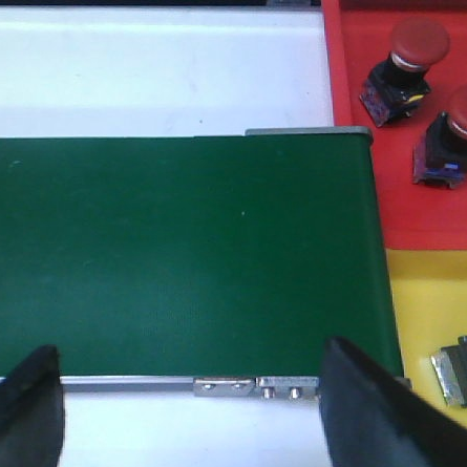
(1) Quick one: is the red button at (x=420, y=39) under 0.8 inches wide?
[1] Yes
[2] No
Solution: 2
(2) please estimate depth for the red button at (x=420, y=39)
[1] 13.2 inches
[2] 28.0 inches
[3] 6.2 inches
Solution: 1
